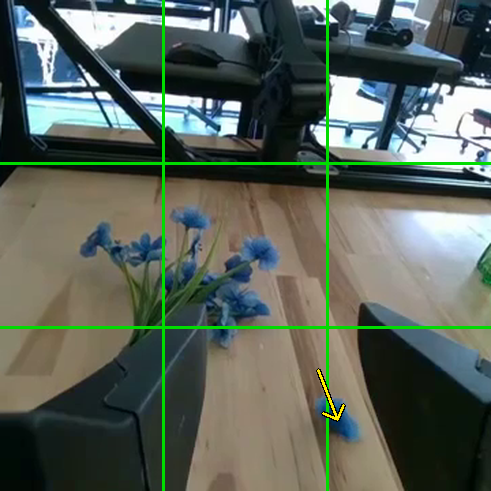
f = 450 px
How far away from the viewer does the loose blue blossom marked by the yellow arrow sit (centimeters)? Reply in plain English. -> 30.4 cm.
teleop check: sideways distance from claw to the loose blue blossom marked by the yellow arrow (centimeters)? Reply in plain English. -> Maybe 4.9 cm right.
